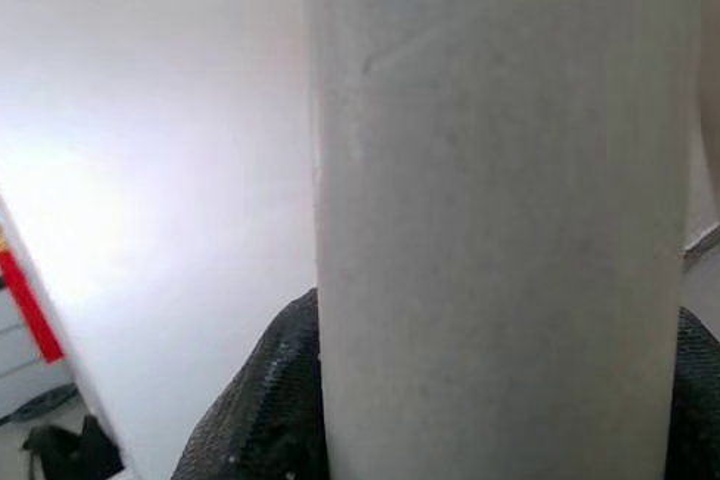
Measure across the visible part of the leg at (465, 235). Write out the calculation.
True span ~ 3.6 cm
Edge pixels: (317, 235), (683, 235)
Span in the image = 683 - 317 = 366 px
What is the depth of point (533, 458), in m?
0.053
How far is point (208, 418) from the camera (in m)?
0.065
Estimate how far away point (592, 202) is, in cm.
5.2
